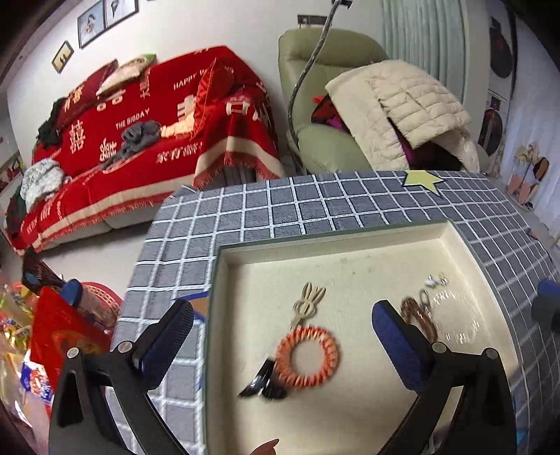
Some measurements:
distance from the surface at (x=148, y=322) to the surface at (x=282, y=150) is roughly 51.1 inches
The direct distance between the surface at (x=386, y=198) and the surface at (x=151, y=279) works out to 14.0 inches.
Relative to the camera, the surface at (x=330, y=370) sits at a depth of 5.8 inches.
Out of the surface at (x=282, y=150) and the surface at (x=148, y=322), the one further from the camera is the surface at (x=282, y=150).
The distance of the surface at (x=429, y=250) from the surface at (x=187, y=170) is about 34.2 inches.
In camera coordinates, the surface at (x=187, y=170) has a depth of 31.5 inches.
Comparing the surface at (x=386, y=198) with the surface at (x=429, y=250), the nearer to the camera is the surface at (x=429, y=250).
